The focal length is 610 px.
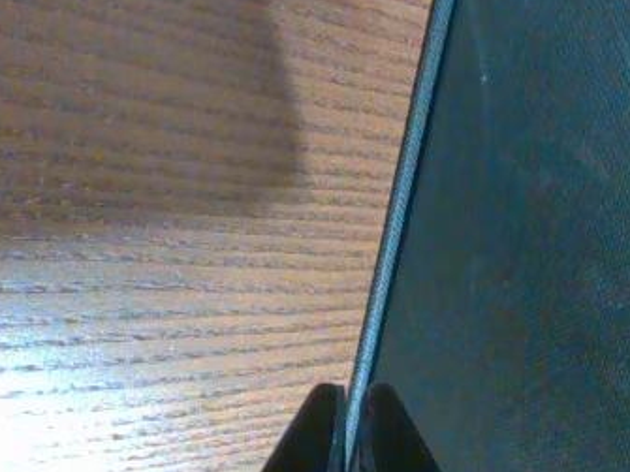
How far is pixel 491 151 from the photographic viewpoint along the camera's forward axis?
11.6 centimetres

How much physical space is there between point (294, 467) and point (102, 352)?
0.192 feet

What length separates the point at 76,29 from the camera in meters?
0.093

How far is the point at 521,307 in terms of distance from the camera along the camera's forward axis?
0.110 m

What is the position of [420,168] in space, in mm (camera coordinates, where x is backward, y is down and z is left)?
(-134, -15, -23)

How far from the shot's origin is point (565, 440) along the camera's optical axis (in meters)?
0.103

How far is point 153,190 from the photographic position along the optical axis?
108mm

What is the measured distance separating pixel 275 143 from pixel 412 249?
0.134 feet

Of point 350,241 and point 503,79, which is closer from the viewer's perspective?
point 503,79

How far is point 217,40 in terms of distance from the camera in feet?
0.342

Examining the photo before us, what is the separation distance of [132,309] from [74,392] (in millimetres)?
18

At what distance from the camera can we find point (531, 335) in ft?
0.357

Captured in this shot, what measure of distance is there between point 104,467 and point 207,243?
0.158ft

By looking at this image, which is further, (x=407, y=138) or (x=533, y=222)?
(x=407, y=138)

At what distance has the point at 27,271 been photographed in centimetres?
10.2

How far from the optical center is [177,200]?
0.364ft

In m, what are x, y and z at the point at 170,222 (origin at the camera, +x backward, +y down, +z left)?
(-0.112, -0.003, 0.026)

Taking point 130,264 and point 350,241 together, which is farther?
point 350,241

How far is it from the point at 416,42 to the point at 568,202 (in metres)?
0.047

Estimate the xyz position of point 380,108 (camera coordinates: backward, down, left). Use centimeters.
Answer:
(-12.6, -2.7, -1.4)

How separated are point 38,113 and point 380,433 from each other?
6.9 cm
